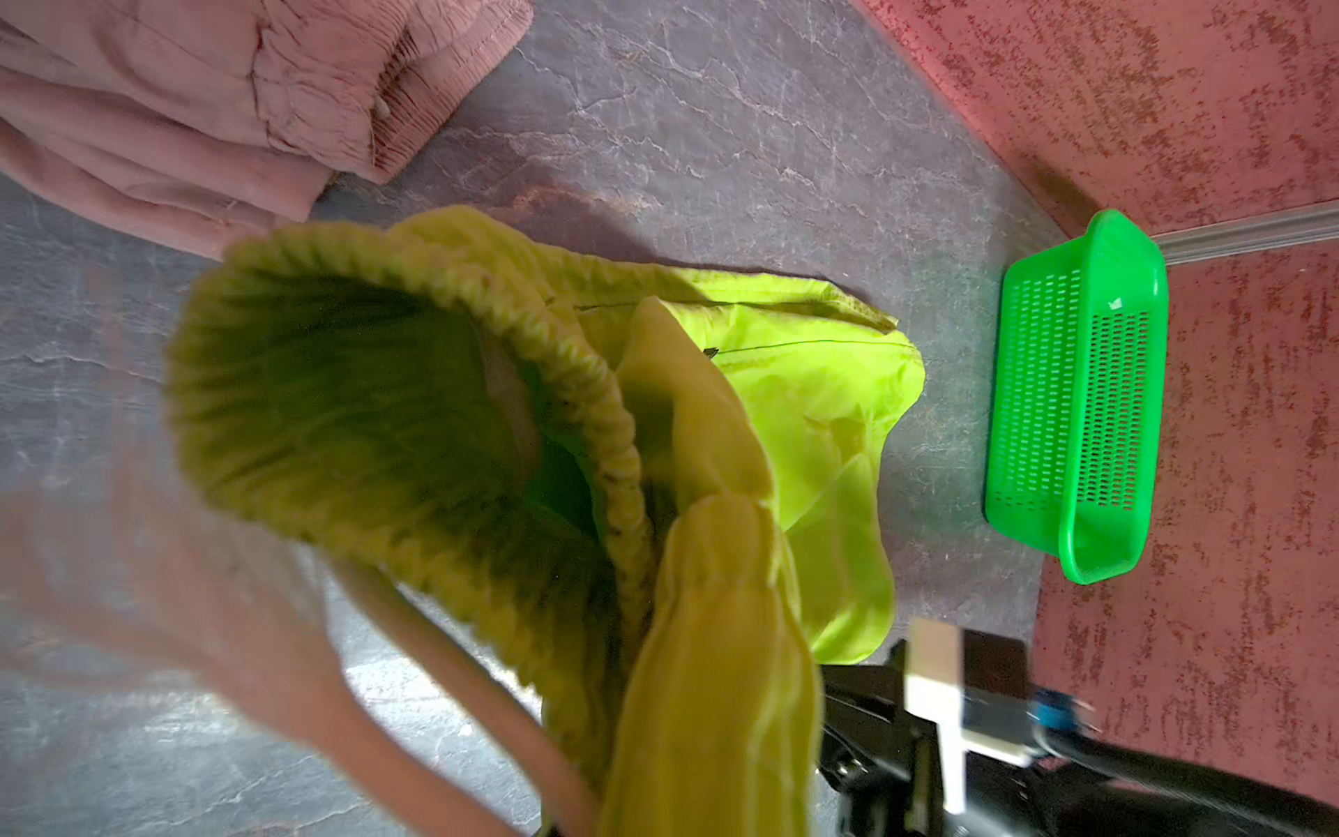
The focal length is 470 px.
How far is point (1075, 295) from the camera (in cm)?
48.8
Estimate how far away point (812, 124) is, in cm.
39.1
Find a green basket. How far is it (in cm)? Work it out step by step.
Pixel: (1076, 420)
Opposite edges: (1063, 568), (1093, 219)
Span in pixels = sqrt((1093 - 1063)^2 + (568 - 219)^2) = 350 px
True span ≈ 33.4 cm
Depth = focal length * true span / span in pixels = 470 * 33.4 / 350 = 44.9 cm
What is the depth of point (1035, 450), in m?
0.511
